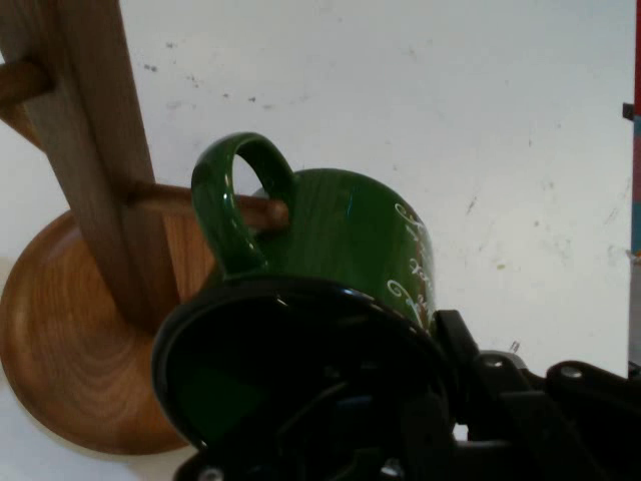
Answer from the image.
What's the distance to pixel (60, 211) from the camera position? Roughly is fine.
36 cm

Please estimate how far pixel (60, 211) lies from pixel (149, 160). Roughly is fine.
20 cm

Camera-to-pixel (626, 324) range? Roughly is fine.
38 cm

Is pixel (387, 167) located more distant from the camera compared to pixel (149, 160)? (yes/no)
yes

For the log: distance between pixel (387, 167) and pixel (164, 150)? Roughly is fine.
15 cm

What's the camera depth reading for pixel (164, 150)? Roughly is fine.
39 cm

